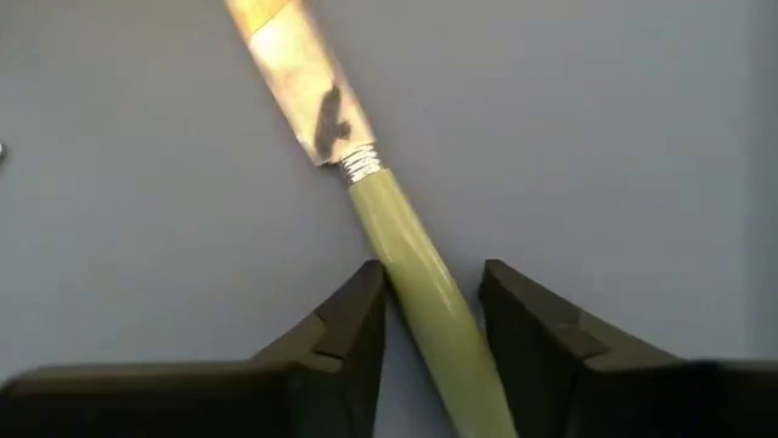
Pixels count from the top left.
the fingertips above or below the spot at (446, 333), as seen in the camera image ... above
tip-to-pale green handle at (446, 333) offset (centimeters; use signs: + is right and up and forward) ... 0.4, -0.3, -1.8
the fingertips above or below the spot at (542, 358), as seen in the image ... above
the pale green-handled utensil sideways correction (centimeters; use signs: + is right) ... -3.9
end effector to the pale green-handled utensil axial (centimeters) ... 1.8
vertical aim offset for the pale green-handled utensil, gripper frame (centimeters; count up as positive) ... 6.6
